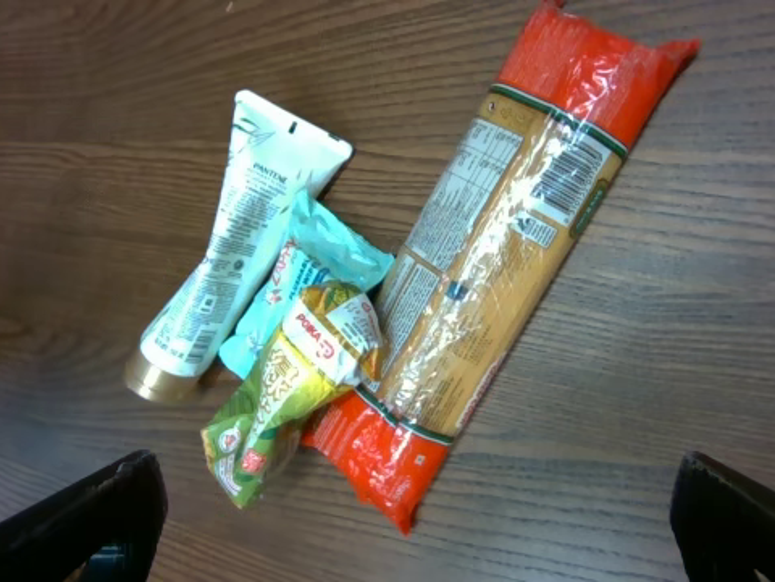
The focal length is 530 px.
**From the camera's angle, does the tube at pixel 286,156 head right if it's pushed at the orange-ended packet at pixel 585,81?**
yes

**To grab the orange-ended packet at pixel 585,81 from the side while staying clear of the tube, approach from its left or right side, camera's view?**
right

**If the camera rolled a half turn around its lens axis, which side of the image would the barcode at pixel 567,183 be on, right or left?**
left

**If this picture were projected onto a translucent screen, which side would the barcode be on for someone watching from behind it: left or right?**
left

